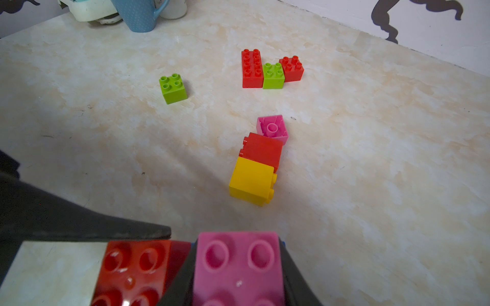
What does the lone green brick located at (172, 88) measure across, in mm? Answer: 31mm
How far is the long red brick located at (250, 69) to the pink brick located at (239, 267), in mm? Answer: 258mm
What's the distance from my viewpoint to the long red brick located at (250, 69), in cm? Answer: 27.0cm
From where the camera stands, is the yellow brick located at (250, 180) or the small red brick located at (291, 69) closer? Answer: The yellow brick
